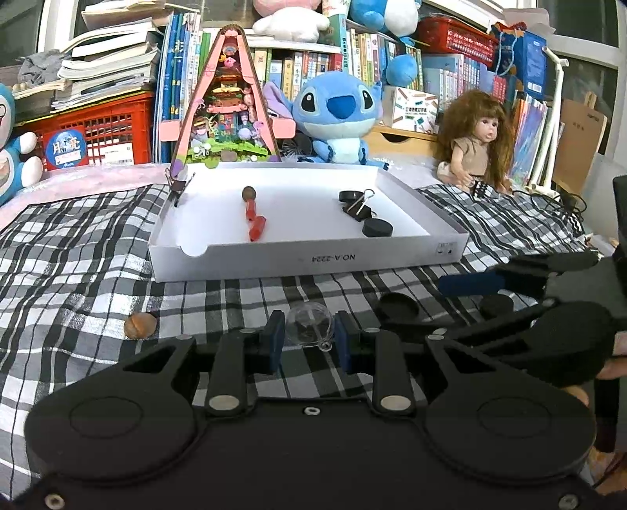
Of the two, point 404,81 and point 513,254, which is closest to the camera? point 513,254
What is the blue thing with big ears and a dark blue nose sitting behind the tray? It is a blue plush toy that looks like Stitch.
Point 120,450 or the plaid cloth at 78,255, which one's closer? point 120,450
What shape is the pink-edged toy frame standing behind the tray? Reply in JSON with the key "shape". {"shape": "triangle"}
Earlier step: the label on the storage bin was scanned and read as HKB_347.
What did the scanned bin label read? HKB_347
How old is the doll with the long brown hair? Can't tell from the photo.
Would point 124,68 be farther from the viewpoint than the white tray at 310,257? yes
